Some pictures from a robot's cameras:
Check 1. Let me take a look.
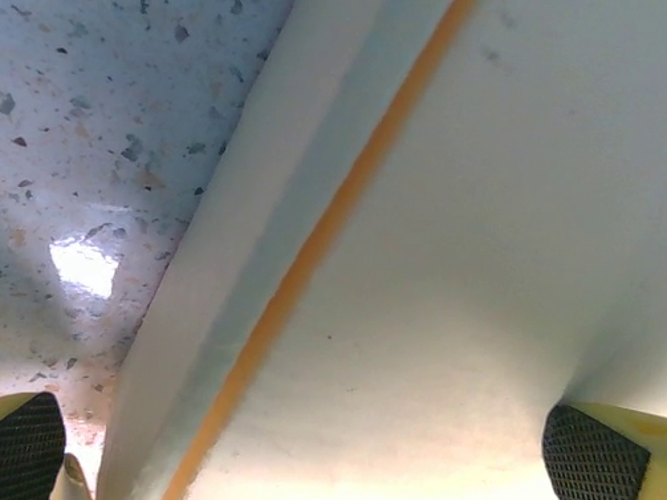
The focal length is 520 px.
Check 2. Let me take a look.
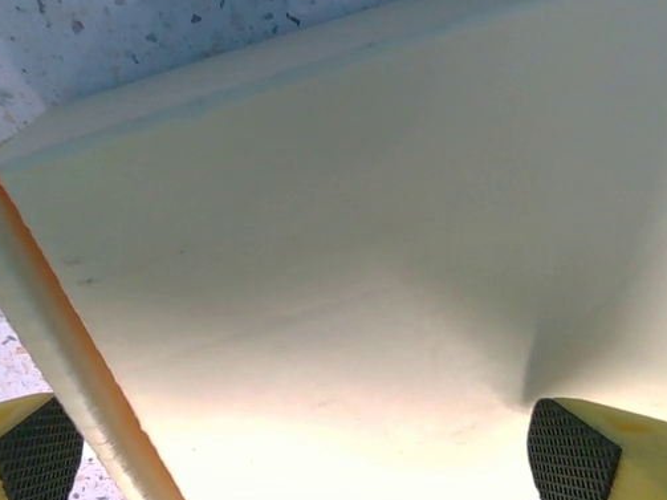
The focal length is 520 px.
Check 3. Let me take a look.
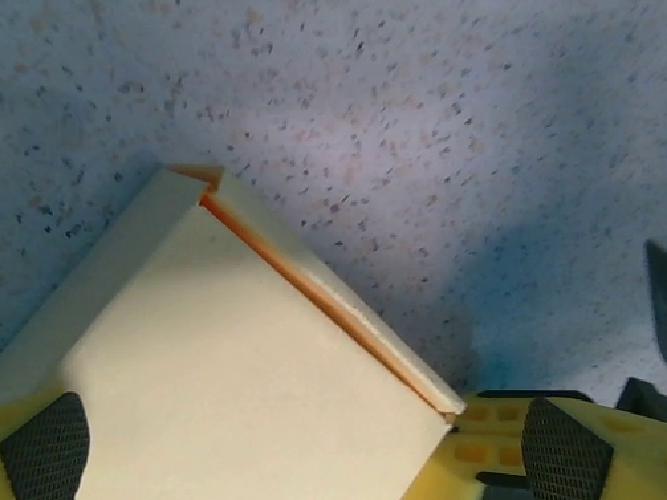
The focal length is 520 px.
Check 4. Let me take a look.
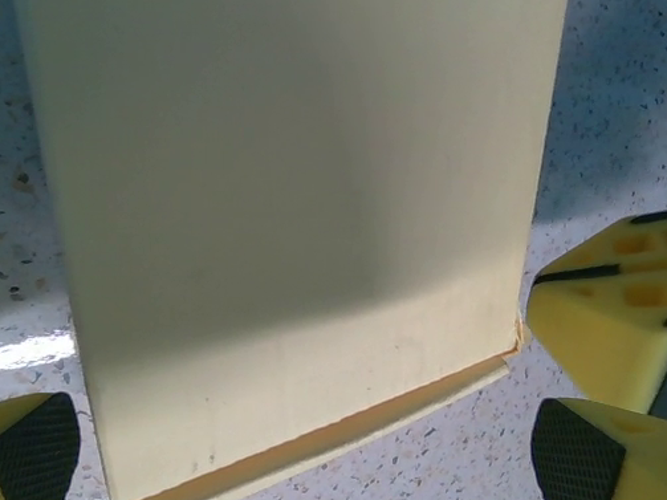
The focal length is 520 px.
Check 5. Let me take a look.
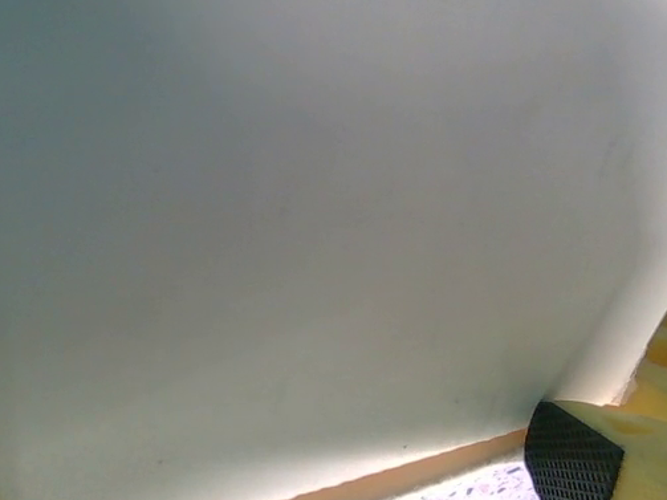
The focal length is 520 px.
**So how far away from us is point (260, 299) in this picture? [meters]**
0.080 m.

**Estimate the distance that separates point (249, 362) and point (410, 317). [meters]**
0.027 m.

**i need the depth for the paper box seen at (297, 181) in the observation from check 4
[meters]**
0.087 m.

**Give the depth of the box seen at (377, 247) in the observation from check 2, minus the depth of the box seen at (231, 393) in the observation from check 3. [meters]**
-0.038 m.

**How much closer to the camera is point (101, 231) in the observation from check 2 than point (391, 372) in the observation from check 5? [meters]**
0.021 m.

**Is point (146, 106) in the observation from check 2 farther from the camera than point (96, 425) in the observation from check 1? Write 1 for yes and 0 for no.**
0

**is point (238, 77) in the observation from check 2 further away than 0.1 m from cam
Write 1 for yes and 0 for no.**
0

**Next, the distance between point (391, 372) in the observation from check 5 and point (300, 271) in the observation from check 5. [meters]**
0.024 m.

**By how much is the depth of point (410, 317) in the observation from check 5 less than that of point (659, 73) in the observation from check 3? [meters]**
0.155 m.

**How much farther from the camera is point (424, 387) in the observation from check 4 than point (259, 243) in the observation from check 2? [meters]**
0.051 m.

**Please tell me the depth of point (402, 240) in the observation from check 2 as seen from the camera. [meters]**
0.078 m.

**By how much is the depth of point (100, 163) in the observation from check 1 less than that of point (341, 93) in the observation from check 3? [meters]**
0.073 m.

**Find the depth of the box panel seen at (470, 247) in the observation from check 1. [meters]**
0.096 m.

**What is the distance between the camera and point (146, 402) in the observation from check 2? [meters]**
0.080 m.

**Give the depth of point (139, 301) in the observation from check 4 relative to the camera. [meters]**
0.079 m.

